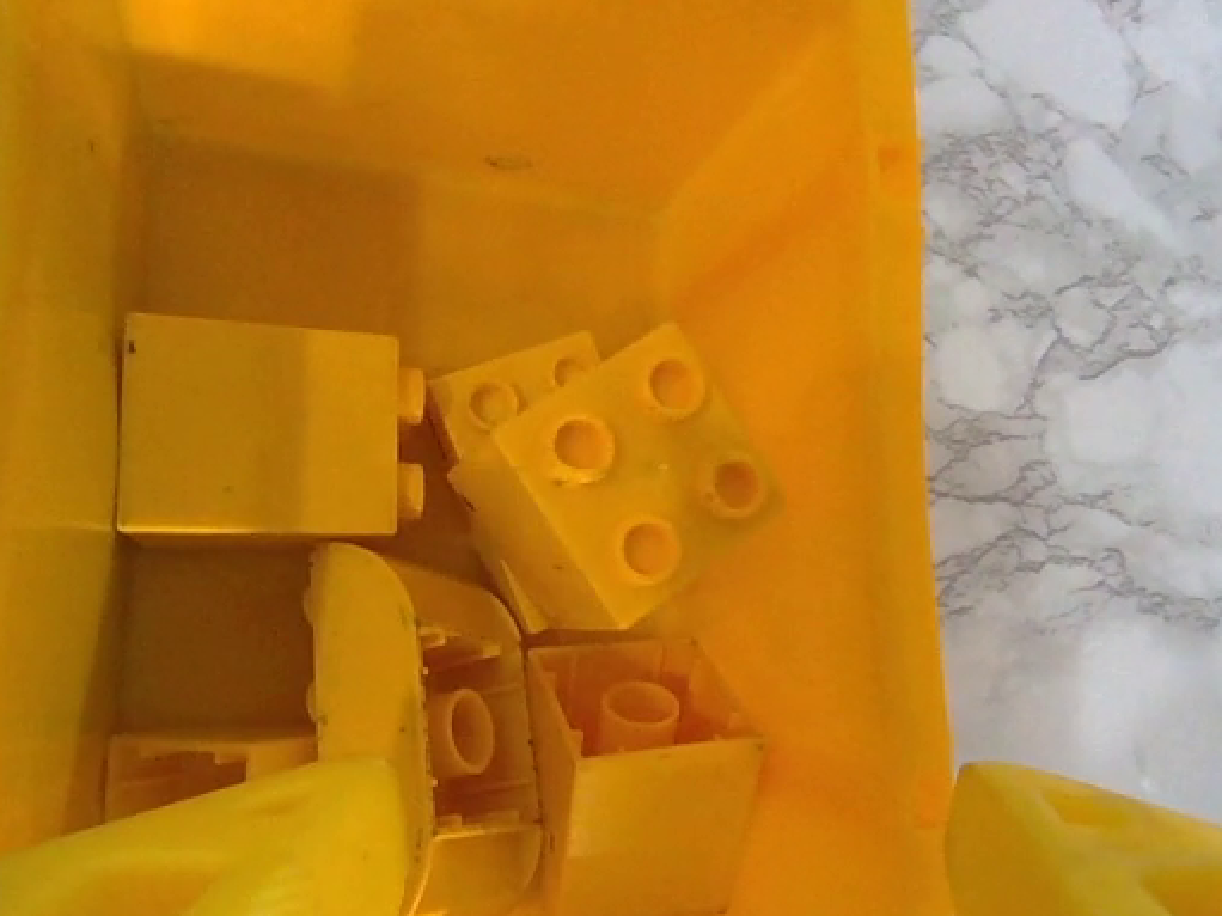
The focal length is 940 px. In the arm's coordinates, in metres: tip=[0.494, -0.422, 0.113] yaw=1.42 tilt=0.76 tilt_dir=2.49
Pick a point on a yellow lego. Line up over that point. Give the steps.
Yellow lego: at (627, 479)
Spot straight below the gripper: (537, 754)
Gap right in the image ≈ 0.009 m
Gap up in the image ≈ 0.041 m
Image right, in the arm's axes = (cos(yaw), sin(yaw)) = (cos(1.42), sin(1.42)) = (0.150, 0.989)
Image up, in the arm's axes = (-sin(yaw), cos(yaw)) = (-0.989, 0.150)
Move = gap right · image right + gap up · image up = 0.009 · (0.150, 0.989) + 0.041 · (-0.989, 0.150) = (-0.039, 0.015) m
Goal = tip + move = (0.494, -0.422) + (-0.039, 0.015) = (0.455, -0.407) m
Length of the move = √((-0.039)² + 0.015²) = 0.042 m
Lined up to begin with (within 0.02 m)? 0.042 ≥ 0.02, so no
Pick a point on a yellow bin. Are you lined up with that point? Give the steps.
Yellow bin: at (472, 156)
Spot straight below the gripper: (537, 754)
Gap right in the image ≈ -0.009 m
Gap up in the image ≈ 0.107 m
Image right, in the arm's axes = (cos(yaw), sin(yaw)) = (cos(1.42), sin(1.42)) = (0.150, 0.989)
Image up, in the arm's axes = (-sin(yaw), cos(yaw)) = (-0.989, 0.150)
Move = gap right · image right + gap up · image up = -0.009 · (0.150, 0.989) + 0.107 · (-0.989, 0.150) = (-0.107, 0.007) m
Goal = tip + move = (0.494, -0.422) + (-0.107, 0.007) = (0.387, -0.415) m
Length of the move = √((-0.107)² + 0.007²) = 0.107 m
Lined up (within 0.02 m)? 0.107 ≥ 0.02, so no
